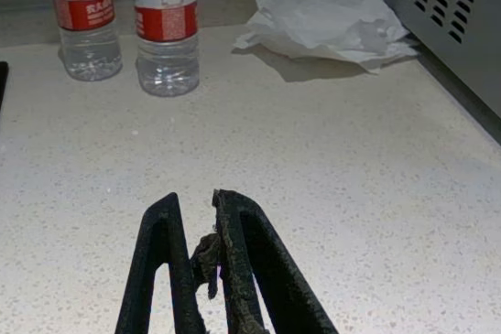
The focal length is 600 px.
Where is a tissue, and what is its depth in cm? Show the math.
Location: (321, 17)
Endpoints: (257, 4), (407, 30)
Span in pixels = √((407 − 257)² + (30 − 4)²) = 152 px
Actual span ≈ 17.6 cm
Distance from the camera = focal length × actual span / span in pixels = 600 × 17.6 / 152 = 69.5 cm
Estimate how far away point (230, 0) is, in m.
0.76
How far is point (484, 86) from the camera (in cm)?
54.6
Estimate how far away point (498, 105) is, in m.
0.53
